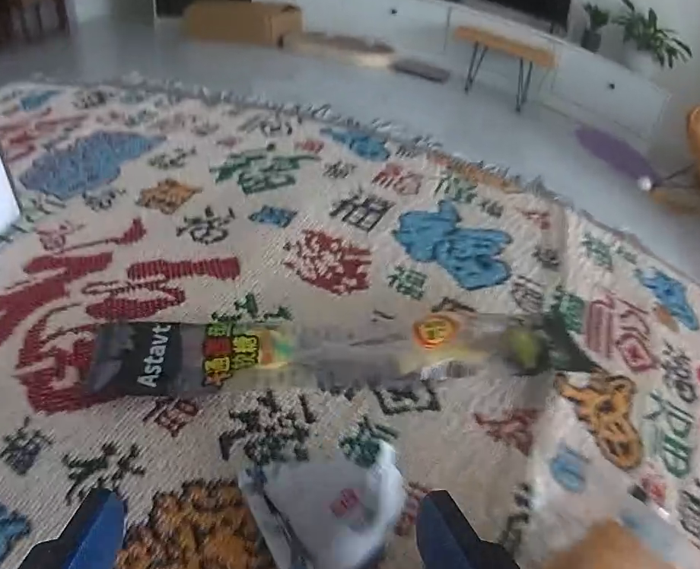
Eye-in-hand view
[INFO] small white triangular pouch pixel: (335,530)
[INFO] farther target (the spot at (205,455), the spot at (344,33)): The spot at (344,33).
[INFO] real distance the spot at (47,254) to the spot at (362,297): 17 centimetres.
